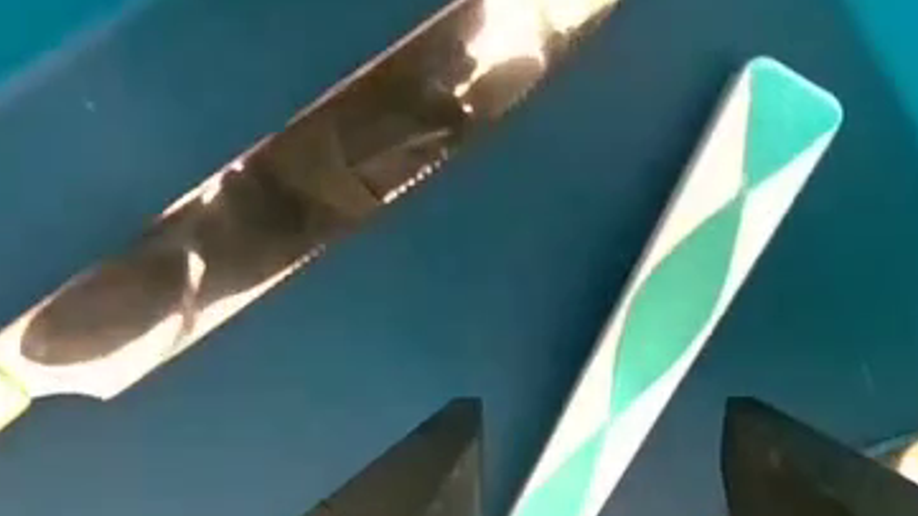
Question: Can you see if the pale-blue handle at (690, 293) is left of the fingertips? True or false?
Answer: false

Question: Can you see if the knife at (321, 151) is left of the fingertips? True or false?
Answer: true

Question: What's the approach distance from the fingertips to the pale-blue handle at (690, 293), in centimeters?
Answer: To be level with the pale-blue handle at (690, 293), the gripper must still advance 1.9cm.

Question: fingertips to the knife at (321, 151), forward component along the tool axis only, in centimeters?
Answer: The remaining forward travel before the fingers are even with the knife at (321, 151) is 2.2cm.

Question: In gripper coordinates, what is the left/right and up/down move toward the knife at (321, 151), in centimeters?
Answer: The in-plane displacement from the gripper axis to the knife at (321, 151) amounts to 4.2cm left and 3.4cm up.

